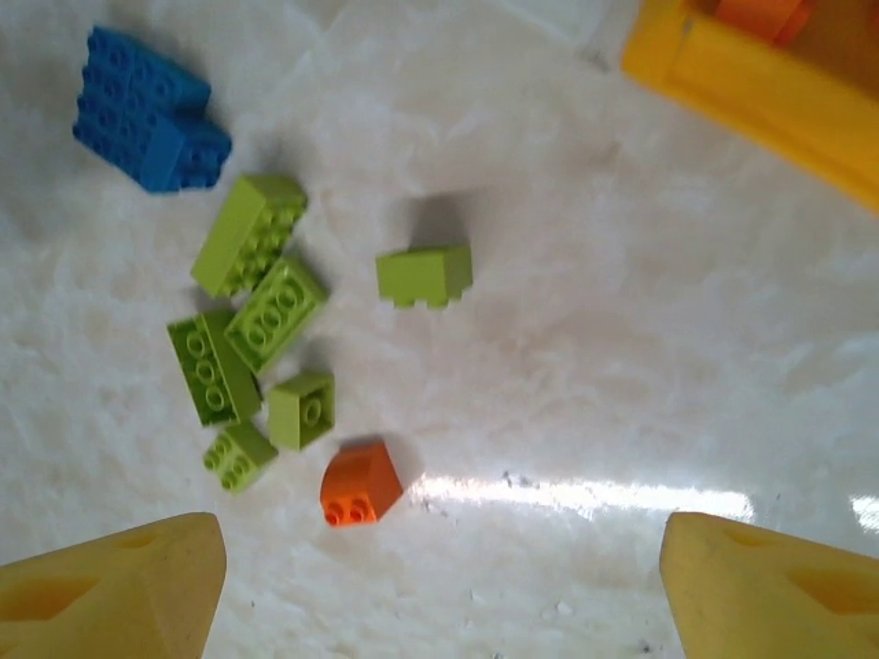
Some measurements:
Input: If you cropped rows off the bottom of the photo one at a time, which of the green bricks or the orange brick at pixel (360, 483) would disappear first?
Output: the orange brick
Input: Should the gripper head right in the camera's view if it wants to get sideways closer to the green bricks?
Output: no
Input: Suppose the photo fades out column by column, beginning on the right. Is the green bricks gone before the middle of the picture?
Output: no
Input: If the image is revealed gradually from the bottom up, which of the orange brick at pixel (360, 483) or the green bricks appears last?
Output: the green bricks
